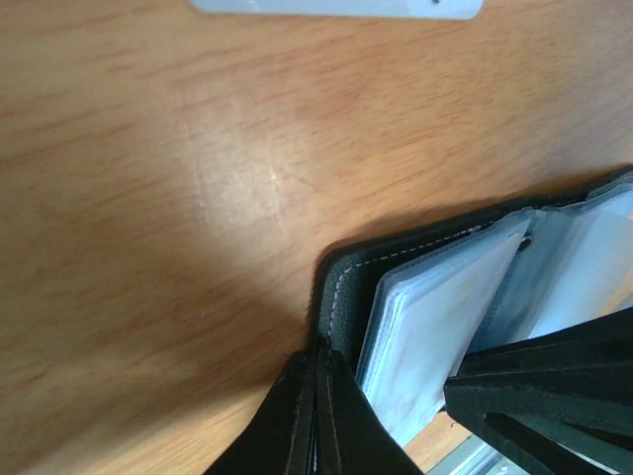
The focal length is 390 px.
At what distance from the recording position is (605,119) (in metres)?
0.122

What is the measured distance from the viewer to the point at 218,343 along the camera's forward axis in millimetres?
77

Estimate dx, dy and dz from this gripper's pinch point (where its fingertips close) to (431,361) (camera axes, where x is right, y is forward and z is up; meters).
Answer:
(0.036, 0.026, -0.006)

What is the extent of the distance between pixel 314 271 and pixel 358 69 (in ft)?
0.132

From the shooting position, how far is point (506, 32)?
77mm

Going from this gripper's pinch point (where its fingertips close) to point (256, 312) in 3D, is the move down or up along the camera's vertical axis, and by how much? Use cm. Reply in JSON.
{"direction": "up", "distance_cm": 1.8}

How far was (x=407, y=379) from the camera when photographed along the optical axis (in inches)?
4.58

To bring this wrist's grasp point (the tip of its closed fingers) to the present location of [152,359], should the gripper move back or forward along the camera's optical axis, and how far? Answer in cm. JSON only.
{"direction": "back", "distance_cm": 2.6}

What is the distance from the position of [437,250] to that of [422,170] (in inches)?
0.95

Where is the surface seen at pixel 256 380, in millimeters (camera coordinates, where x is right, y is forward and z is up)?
(-13, 90, -34)

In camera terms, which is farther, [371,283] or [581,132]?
[581,132]

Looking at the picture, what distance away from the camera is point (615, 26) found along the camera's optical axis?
0.098m

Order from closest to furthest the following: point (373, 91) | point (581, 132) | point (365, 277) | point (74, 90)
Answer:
point (74, 90) < point (373, 91) < point (365, 277) < point (581, 132)

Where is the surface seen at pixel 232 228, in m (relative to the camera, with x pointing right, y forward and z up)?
(-0.013, 0.065, 0.001)

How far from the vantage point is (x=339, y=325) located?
0.298 ft

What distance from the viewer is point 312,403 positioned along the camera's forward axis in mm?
72

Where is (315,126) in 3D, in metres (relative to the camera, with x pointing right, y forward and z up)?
(0.000, 0.064, 0.018)

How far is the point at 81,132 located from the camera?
1.81 inches

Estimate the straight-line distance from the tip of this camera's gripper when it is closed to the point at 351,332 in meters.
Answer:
0.013

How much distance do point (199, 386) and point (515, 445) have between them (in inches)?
4.16

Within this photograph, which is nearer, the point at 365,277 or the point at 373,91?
the point at 373,91

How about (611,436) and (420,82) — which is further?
(611,436)

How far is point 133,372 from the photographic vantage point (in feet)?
0.225

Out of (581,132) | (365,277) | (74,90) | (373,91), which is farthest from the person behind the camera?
(581,132)

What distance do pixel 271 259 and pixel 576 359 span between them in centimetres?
11.0

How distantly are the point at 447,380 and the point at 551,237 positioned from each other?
61 mm

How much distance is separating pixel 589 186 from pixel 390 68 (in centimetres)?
11.4
